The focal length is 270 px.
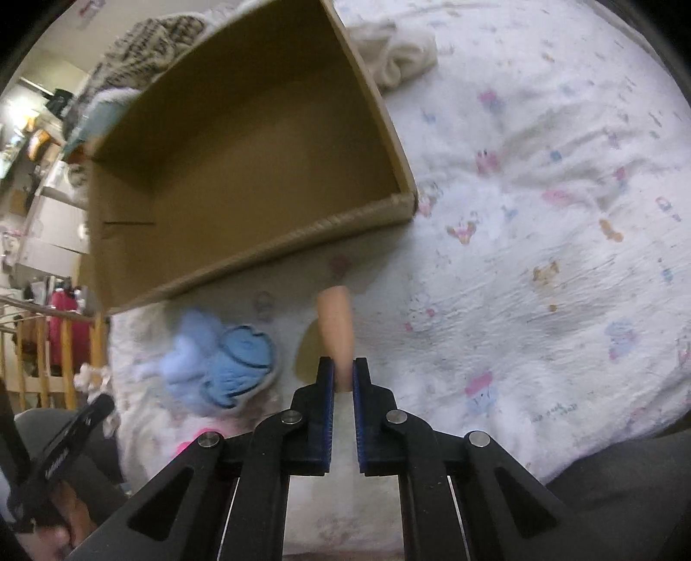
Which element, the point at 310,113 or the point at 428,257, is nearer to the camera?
the point at 428,257

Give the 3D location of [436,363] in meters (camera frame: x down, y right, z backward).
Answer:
(0.038, 0.055, -0.148)

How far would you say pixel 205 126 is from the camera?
0.219 meters

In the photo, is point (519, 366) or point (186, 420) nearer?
point (519, 366)

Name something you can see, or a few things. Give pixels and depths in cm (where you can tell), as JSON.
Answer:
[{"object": "white printed quilt", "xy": [540, 216], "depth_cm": 14.0}, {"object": "cream cloth", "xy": [397, 52]}, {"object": "light blue plush toy", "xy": [225, 363], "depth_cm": 15.7}, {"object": "orange soft cylinder", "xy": [335, 324], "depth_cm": 12.3}]

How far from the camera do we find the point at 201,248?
24.3 centimetres

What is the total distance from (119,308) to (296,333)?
0.528 ft

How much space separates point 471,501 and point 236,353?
0.154 m

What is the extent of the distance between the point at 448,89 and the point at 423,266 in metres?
0.191

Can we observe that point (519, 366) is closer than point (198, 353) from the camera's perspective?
Yes

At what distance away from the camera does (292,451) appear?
6.5 cm

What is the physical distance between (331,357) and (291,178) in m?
0.164

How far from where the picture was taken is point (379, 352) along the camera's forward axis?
0.542 ft

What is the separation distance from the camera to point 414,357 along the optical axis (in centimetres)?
15.5

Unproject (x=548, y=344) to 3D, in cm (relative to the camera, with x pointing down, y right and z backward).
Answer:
(2.8, 12.7, -12.7)

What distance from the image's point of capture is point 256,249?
0.401ft

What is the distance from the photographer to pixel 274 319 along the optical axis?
0.206 m

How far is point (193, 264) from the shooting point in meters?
0.248
